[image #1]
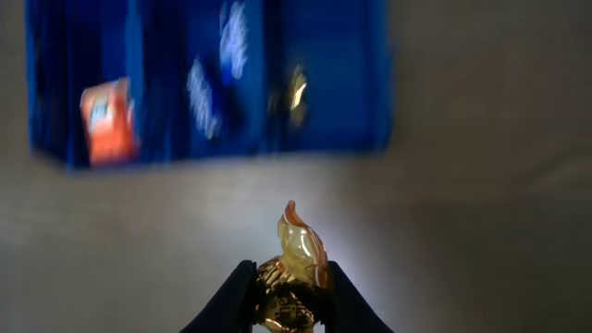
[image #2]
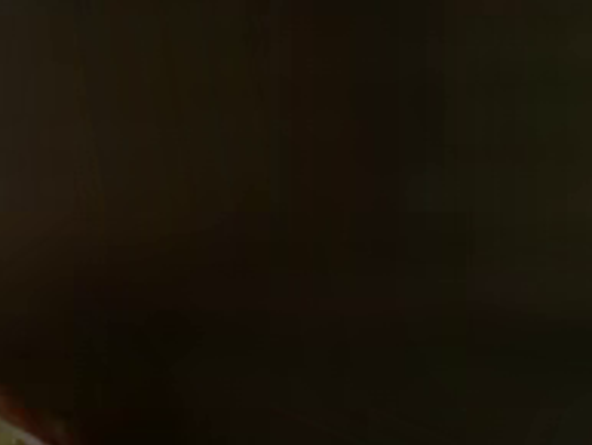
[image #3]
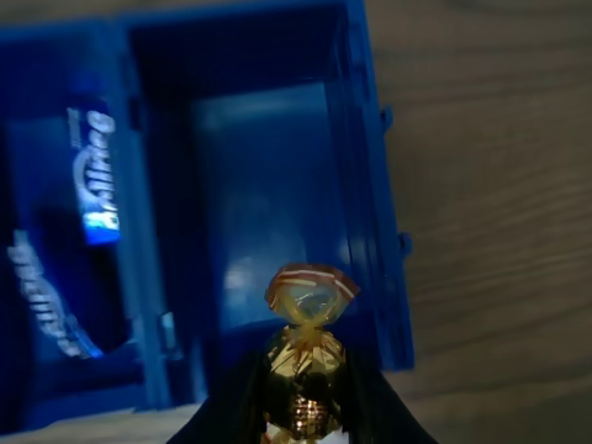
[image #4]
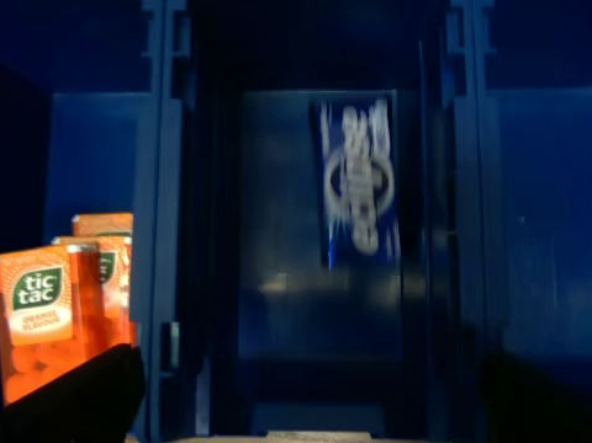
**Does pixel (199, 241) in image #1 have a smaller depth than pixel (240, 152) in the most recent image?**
No

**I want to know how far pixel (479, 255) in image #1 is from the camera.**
28.3cm

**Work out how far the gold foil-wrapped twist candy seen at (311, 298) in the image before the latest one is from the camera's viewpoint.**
9.0cm

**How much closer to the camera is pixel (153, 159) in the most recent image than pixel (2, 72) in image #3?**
4.9cm

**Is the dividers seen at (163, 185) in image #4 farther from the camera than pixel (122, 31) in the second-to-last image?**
No

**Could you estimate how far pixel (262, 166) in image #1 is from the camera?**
31.0cm

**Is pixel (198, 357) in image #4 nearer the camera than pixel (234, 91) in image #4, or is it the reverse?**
Pixel (198, 357) in image #4

